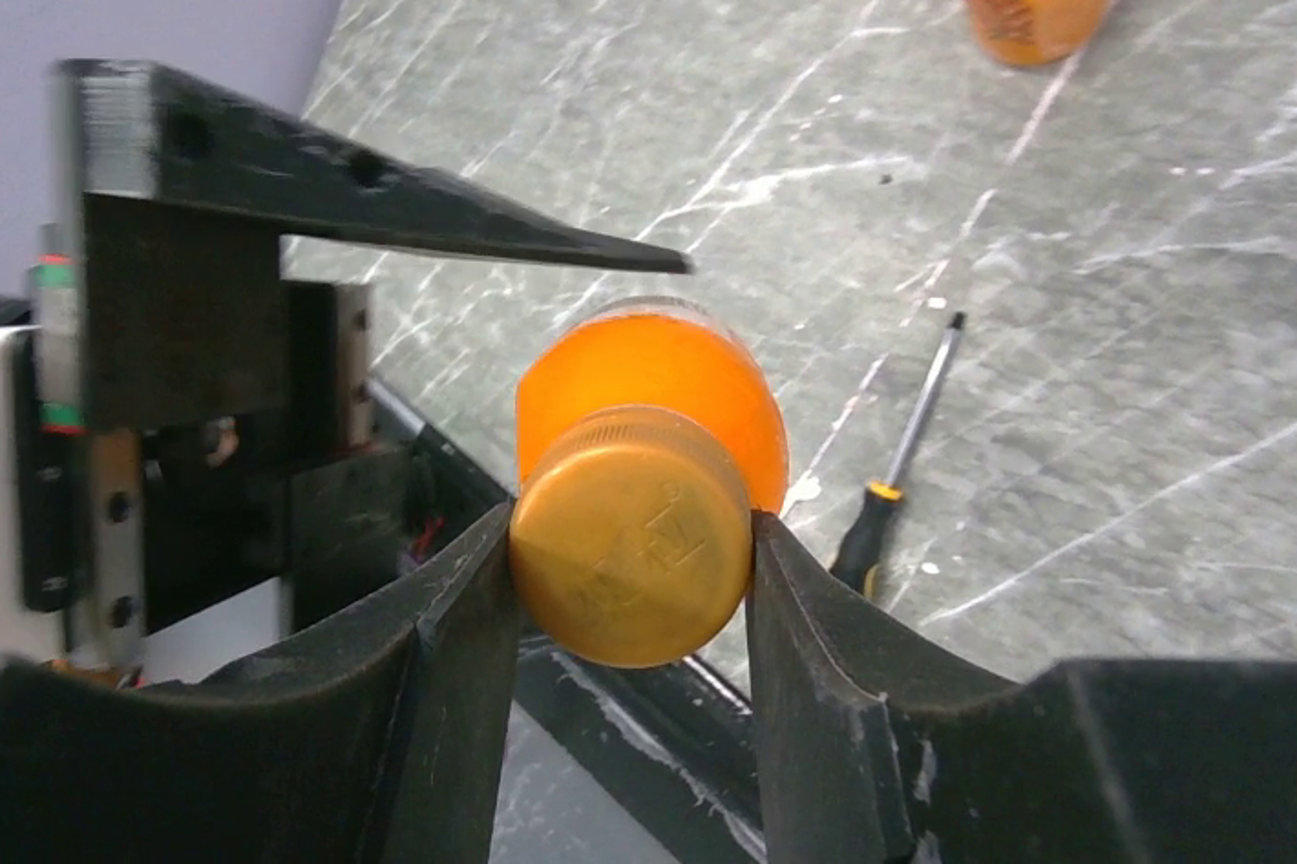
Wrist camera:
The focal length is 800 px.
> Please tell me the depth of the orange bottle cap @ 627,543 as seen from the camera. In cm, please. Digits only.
12.2
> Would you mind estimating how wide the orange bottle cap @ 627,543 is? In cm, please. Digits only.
3.7
